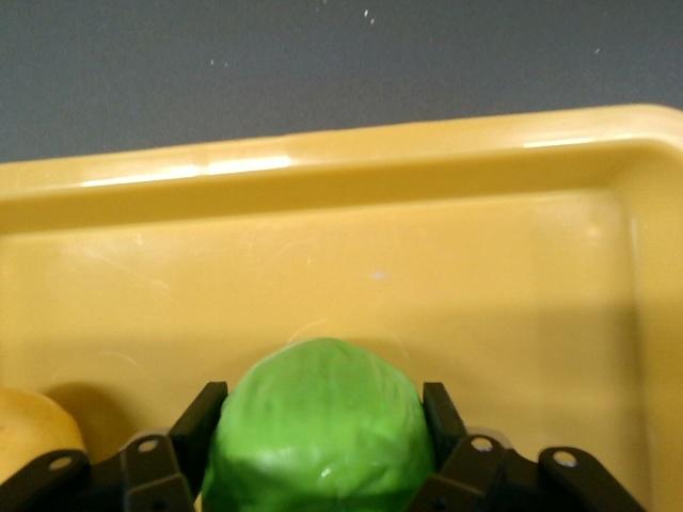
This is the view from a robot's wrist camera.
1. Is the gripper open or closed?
Open, fingers apart
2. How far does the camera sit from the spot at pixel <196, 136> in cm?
17.9 cm
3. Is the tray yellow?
Yes, the tray is yellow.
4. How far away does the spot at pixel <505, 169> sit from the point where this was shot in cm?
15.3 cm
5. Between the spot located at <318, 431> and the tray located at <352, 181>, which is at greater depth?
the tray
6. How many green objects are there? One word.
One
